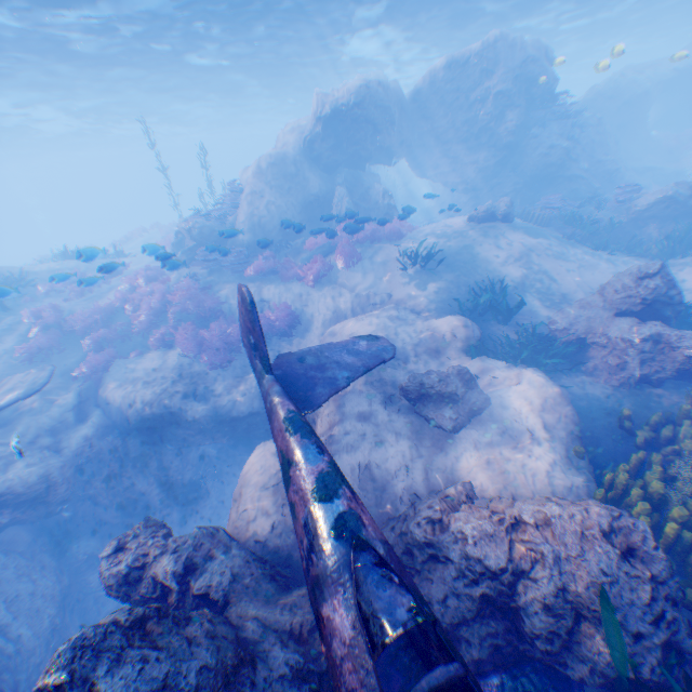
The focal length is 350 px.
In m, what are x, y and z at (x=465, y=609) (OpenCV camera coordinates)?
(1.37, 3.02, 3.97)

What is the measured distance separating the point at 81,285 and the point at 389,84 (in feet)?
54.9

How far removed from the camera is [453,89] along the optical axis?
18.4m

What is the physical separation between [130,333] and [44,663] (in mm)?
10674

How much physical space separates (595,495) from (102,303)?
19.1m

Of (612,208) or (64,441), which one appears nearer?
(64,441)

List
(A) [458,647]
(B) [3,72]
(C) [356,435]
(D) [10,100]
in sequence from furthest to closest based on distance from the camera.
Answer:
(D) [10,100] → (B) [3,72] → (C) [356,435] → (A) [458,647]

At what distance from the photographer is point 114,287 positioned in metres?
17.6

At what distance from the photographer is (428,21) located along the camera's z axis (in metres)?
22.5

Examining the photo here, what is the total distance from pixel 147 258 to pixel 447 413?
21.3 meters

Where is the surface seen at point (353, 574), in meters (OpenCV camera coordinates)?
(0.07, 2.20, 3.33)

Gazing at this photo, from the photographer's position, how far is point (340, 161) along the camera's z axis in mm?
18578

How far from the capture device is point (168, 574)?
4.29 meters

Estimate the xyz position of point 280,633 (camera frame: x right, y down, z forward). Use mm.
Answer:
(-689, 3024, 3645)

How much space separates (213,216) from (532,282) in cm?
1538

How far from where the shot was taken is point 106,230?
229ft

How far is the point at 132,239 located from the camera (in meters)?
30.6

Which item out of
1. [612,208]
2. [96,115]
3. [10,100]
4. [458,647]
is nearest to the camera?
[458,647]

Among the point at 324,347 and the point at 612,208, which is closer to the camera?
the point at 324,347

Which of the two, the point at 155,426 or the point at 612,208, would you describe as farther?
the point at 612,208

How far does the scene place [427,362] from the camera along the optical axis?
363 inches

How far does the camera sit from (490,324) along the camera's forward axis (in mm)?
10523

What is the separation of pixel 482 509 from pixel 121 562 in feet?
15.6
